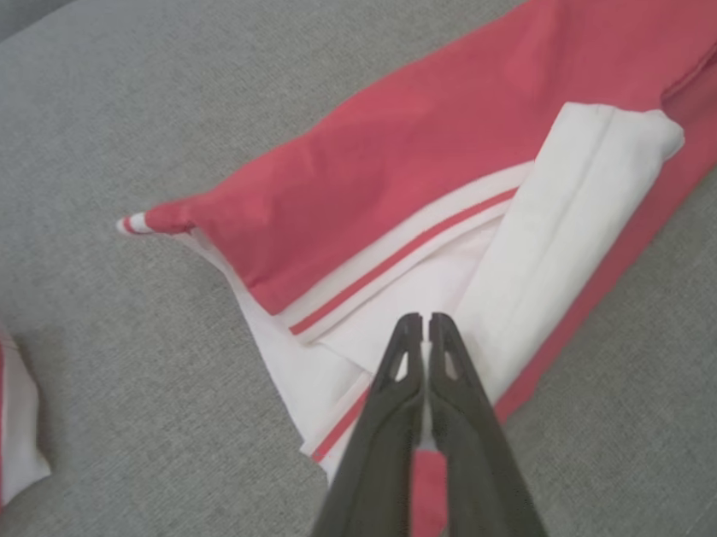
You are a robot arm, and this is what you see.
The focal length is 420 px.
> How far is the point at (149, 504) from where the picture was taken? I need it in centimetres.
15.4 cm
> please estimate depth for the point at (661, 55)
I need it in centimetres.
17.3 cm
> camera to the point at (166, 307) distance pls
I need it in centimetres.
18.4 cm
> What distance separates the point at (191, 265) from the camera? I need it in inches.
7.5 in
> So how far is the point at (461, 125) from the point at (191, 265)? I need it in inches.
5.0 in
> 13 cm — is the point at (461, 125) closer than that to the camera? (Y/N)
N
